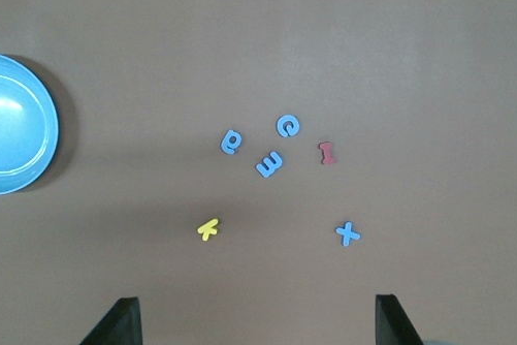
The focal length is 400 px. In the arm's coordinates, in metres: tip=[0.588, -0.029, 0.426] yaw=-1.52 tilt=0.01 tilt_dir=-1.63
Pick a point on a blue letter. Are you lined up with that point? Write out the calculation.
Blue letter: at (267, 167)
Spot straight below the gripper: (271, 163)
Offset right in the image ≈ -0.005 m
Offset up in the image ≈ -0.006 m
Image right, in the arm's axes = (cos(yaw), sin(yaw)) = (cos(-1.52), sin(-1.52)) = (0.051, -0.999)
Image up, in the arm's axes = (-sin(yaw), cos(yaw)) = (0.999, 0.051)
Move = offset right * image right + offset up * image up = -0.005 * (0.051, -0.999) + (-0.006) * (0.999, 0.051) = (-0.006, 0.005) m
Goal = tip + move = (0.588, -0.029) + (-0.006, 0.005) = (0.582, -0.024) m
Length of the move = sqrt((-0.006)^2 + 0.005^2) = 0.008 m
Lined up (within 0.02 m)? 0.008 < 0.02, so yes
